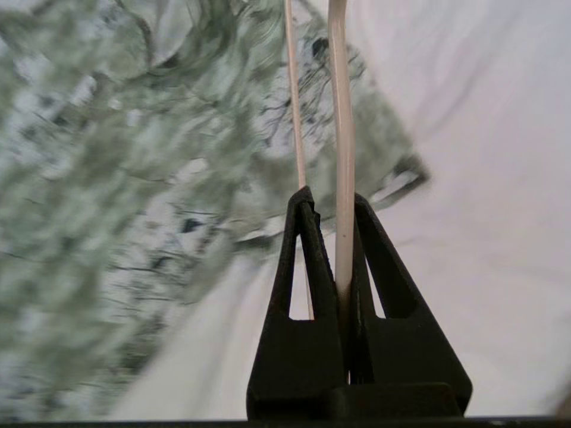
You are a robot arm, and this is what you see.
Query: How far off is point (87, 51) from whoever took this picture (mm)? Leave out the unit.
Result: 514
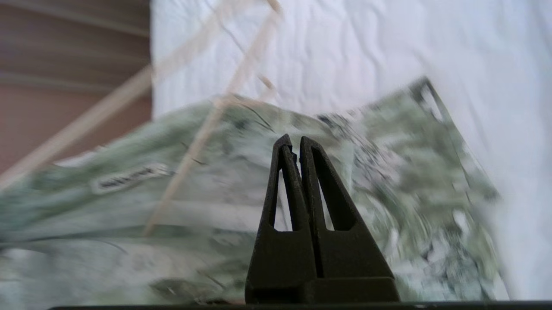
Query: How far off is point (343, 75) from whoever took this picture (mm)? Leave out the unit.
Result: 401
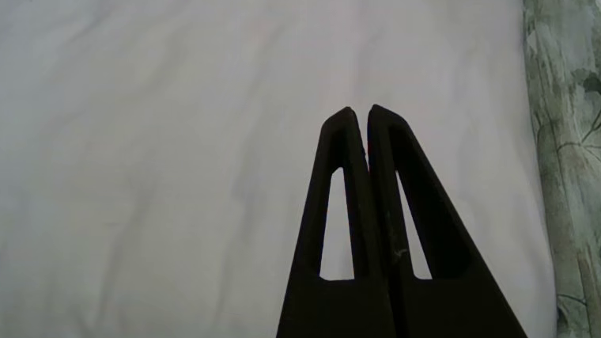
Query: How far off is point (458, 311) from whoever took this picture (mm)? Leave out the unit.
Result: 77
